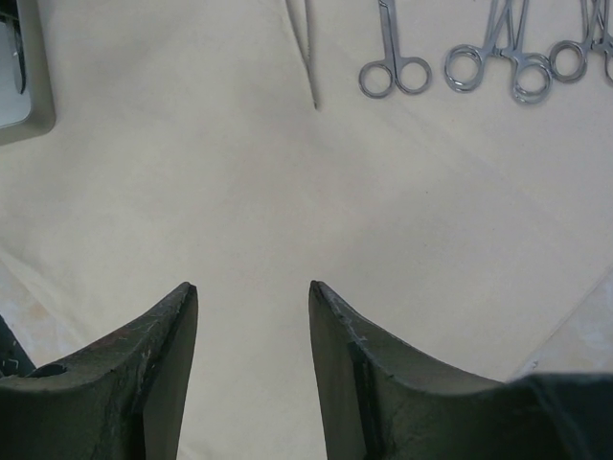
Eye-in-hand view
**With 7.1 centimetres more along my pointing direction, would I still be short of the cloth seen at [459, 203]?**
Yes.

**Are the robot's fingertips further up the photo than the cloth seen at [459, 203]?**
No.

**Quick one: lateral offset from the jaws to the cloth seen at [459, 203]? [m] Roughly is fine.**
0.15 right

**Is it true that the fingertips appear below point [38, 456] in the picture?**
No.

